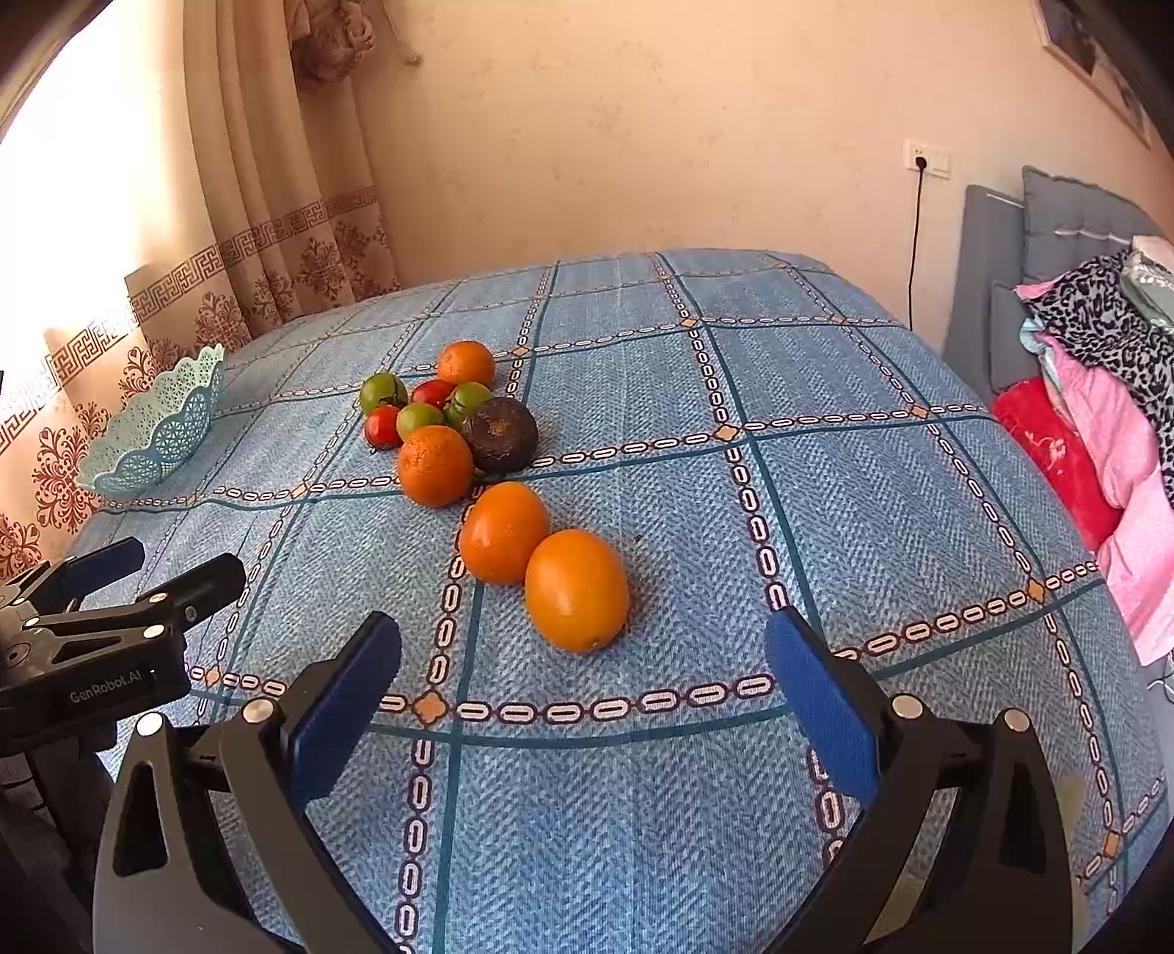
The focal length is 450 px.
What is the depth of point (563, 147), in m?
0.883
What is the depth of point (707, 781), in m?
0.109
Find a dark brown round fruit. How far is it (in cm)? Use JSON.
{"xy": [499, 432], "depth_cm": 22.3}
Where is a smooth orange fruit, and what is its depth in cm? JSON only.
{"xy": [577, 584], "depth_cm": 14.1}
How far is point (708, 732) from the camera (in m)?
0.121
